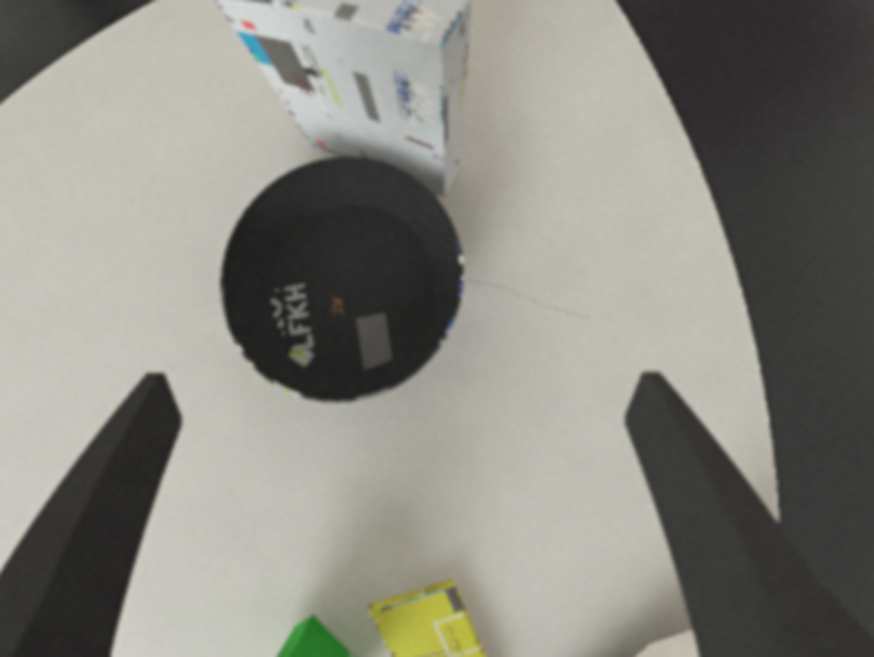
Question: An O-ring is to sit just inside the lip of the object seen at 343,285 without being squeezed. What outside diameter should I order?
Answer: 8.4 cm

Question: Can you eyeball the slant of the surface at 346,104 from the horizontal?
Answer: 90 deg

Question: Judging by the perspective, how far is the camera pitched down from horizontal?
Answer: 86 deg

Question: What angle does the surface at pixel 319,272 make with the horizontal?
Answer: 0 deg

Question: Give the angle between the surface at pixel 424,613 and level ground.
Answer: 0 deg

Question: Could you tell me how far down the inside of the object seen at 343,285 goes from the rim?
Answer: 2.5 cm

